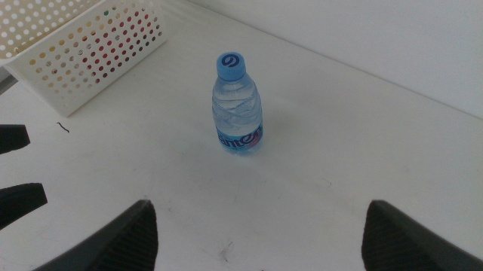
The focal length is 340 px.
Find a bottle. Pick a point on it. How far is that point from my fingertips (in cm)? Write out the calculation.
Where the fingertips would meet: at (257, 229), depth ≈ 11.9 cm
Bottle: at (237, 102), depth ≈ 39.9 cm
Forward = object depth - fingertip depth = 39.9 - 11.9 = 28.0 cm
Right of the fingertips ≈ -0.7 cm
Down from the fingertips ≈ -7.4 cm
Straight-line distance = sqrt(forward^2 + right^2 + down^2) = sqrt(28.0^2 + (-0.7)^2 + (-7.4)^2) = 29.0 cm
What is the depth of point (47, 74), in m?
0.461
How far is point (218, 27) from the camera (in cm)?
65.2
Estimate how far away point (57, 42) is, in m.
0.446
